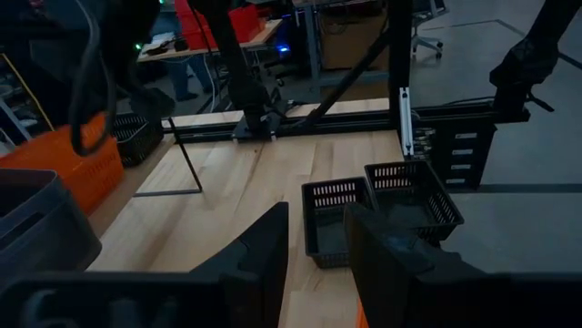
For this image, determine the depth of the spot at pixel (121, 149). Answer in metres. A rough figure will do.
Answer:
0.47 meters
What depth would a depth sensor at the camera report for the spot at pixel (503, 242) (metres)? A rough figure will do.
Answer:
1.40 meters
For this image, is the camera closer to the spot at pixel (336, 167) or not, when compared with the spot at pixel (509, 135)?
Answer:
yes
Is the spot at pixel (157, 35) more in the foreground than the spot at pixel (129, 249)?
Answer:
no
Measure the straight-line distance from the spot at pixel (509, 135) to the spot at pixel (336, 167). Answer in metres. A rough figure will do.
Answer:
2.06 meters
